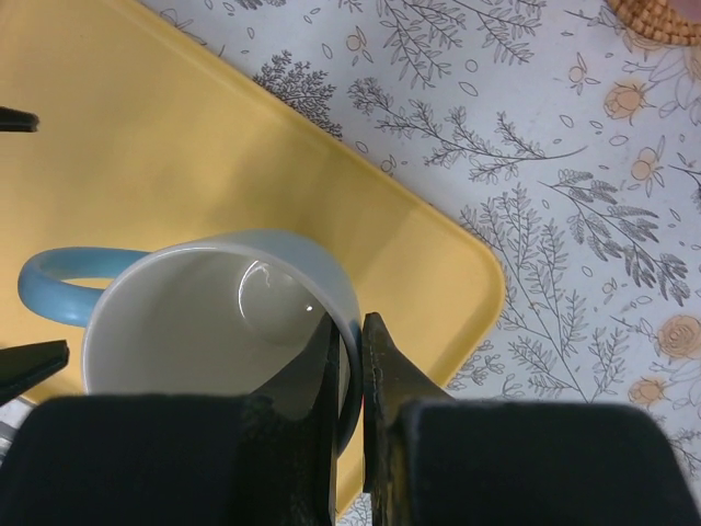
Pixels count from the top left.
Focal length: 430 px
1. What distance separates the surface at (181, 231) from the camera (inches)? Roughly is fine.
About 9 in.
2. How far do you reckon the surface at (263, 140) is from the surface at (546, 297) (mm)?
About 181 mm.
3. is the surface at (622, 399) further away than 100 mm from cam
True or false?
True.
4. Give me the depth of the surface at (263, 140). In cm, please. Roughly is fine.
About 23 cm.
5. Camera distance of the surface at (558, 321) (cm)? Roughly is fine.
About 25 cm.
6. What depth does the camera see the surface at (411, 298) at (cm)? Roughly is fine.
About 24 cm.
